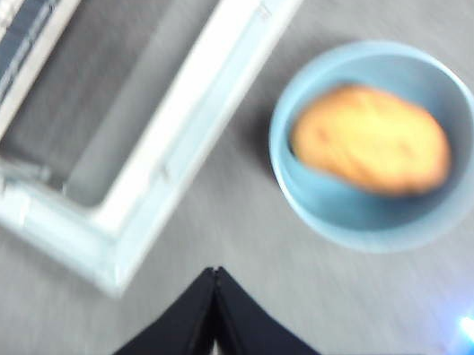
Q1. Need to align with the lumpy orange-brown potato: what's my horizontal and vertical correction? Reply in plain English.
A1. Aiming the tool tip at the lumpy orange-brown potato without moving forward requires 0.089 meters right and 0.021 meters up.

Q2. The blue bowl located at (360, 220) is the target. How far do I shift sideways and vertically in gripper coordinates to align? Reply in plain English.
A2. To center the blue bowl located at (360, 220) on the tool axis, the gripper moves 0.095 meters right and 0.035 meters down.

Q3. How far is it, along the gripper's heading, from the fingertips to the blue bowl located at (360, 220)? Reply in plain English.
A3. Along the gripper's pointing direction, the blue bowl lies ahead of the fingertips by 0.140 meters.

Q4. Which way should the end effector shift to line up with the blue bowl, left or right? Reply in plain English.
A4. To grasp the blue bowl, the jaws have to slide right.

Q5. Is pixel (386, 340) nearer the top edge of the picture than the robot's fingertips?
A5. No.

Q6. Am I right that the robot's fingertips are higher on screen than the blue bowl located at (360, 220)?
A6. No.

